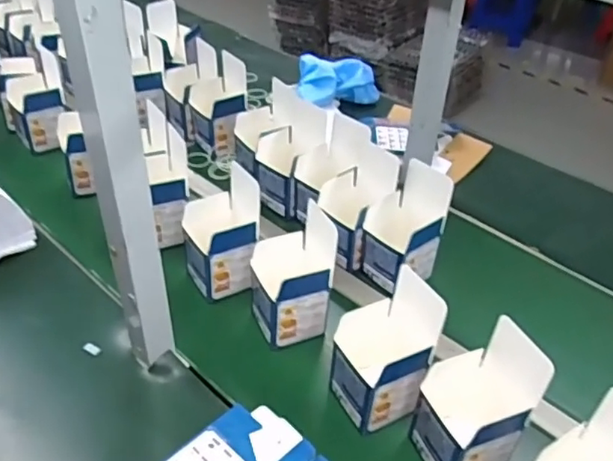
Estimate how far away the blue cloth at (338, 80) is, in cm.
126.1
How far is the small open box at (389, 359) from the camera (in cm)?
67.9
